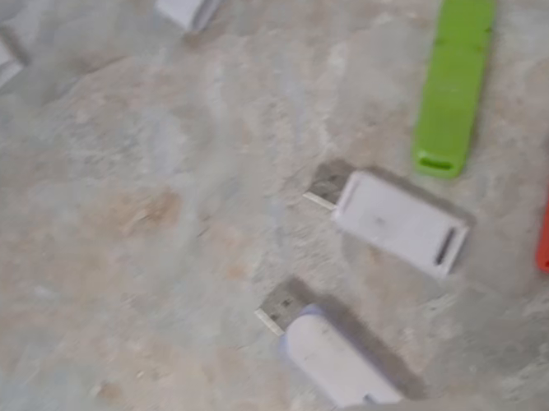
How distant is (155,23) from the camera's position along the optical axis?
23.5 cm

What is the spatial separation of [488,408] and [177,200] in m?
0.131

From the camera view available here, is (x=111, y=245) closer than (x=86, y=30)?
Yes

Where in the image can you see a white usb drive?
(399, 223)

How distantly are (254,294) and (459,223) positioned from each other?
76mm

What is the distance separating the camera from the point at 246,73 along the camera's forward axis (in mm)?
219

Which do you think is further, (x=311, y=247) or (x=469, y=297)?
(x=311, y=247)

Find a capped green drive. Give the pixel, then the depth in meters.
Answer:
(457, 81), 0.184 meters

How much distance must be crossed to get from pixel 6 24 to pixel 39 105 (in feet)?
0.117

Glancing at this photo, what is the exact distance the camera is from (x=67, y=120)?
0.239 metres

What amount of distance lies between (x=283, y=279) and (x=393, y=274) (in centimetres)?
3.9

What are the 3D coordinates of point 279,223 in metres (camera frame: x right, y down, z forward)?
(0.004, 0.007, 0.203)

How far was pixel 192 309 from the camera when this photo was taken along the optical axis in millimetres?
207

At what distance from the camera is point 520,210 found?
0.177 m

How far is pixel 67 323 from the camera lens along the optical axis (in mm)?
222

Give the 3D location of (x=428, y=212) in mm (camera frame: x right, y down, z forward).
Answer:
(52, 2, 179)

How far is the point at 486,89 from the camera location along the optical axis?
18.9 cm

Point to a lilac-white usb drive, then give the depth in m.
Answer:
(333, 356), 0.186 m

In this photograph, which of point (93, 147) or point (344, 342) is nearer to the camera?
point (344, 342)

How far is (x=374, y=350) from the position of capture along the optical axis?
183mm
